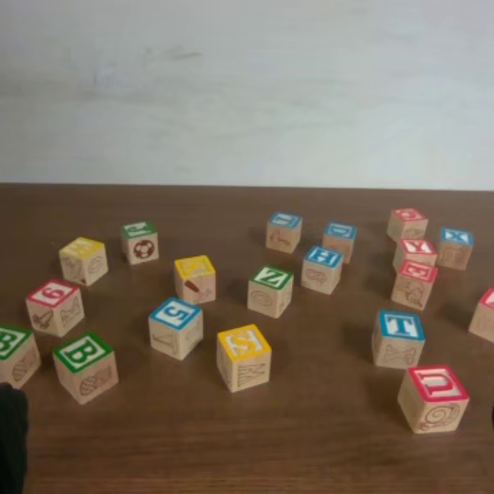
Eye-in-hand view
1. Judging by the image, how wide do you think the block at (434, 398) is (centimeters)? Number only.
4
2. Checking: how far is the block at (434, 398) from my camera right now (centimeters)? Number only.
28
